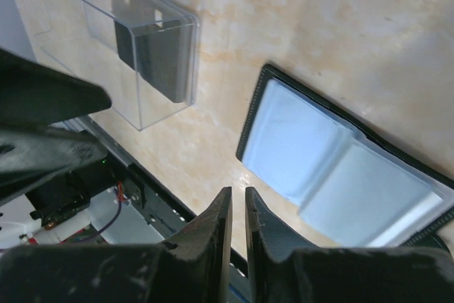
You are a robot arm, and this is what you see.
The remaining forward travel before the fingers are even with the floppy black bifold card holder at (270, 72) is 9cm.
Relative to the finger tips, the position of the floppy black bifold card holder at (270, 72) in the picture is higher.
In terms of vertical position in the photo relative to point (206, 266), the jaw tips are further up.
